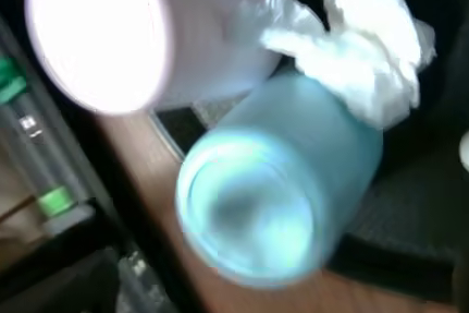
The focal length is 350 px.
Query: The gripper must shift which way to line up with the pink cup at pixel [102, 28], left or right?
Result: Left.
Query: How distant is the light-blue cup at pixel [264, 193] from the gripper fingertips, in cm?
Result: Around 2.5 cm.
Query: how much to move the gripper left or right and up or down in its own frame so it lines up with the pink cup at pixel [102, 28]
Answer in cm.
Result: 5.5 cm to the left, then 6.0 cm up.
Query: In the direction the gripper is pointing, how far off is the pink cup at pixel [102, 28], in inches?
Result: Around 1.6 in.
